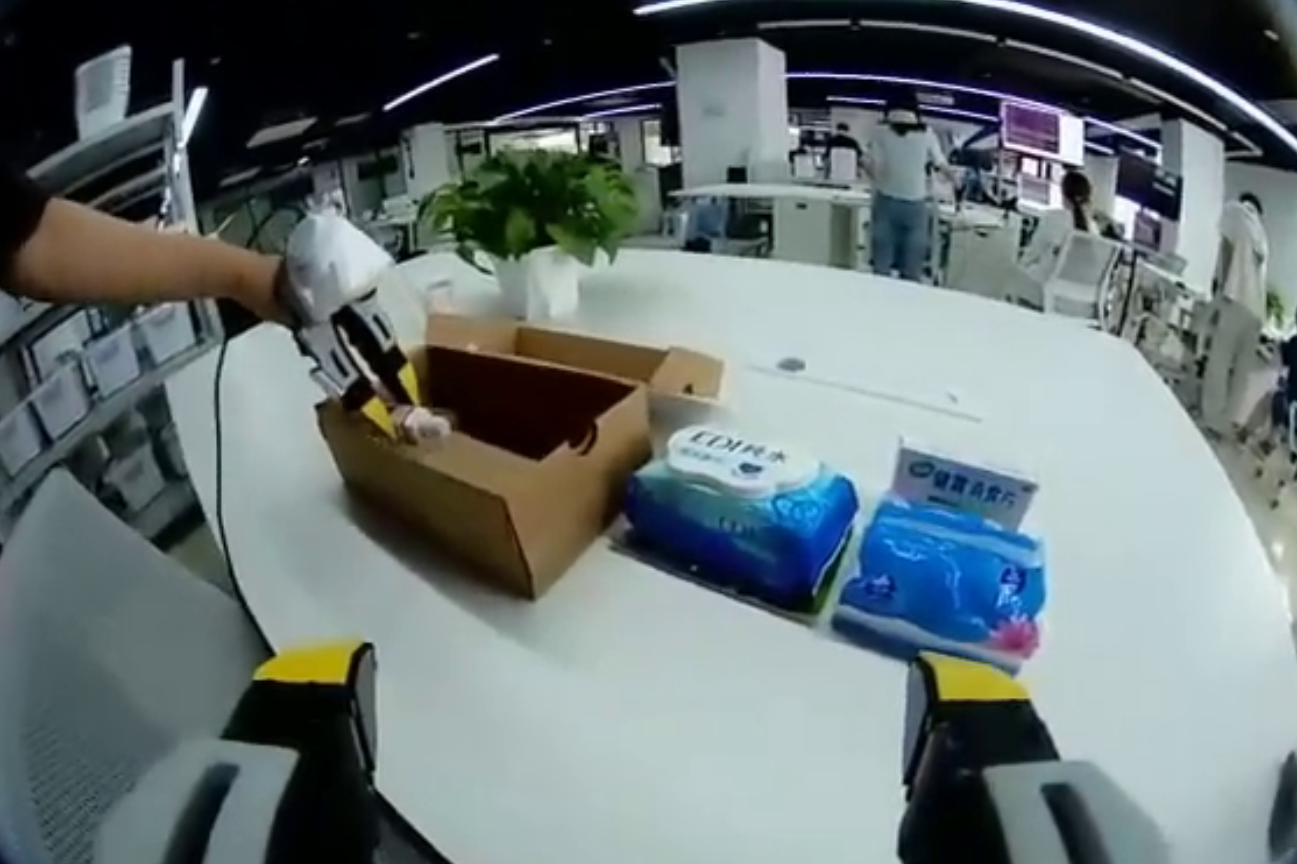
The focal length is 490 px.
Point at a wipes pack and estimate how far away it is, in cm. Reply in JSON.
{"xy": [750, 515], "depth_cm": 28.9}
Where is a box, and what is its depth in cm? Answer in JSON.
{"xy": [518, 492], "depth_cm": 27.4}
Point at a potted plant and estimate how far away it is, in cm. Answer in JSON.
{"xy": [534, 213], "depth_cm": 71.5}
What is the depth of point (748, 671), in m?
0.254
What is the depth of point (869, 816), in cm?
16.4
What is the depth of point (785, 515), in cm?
28.1
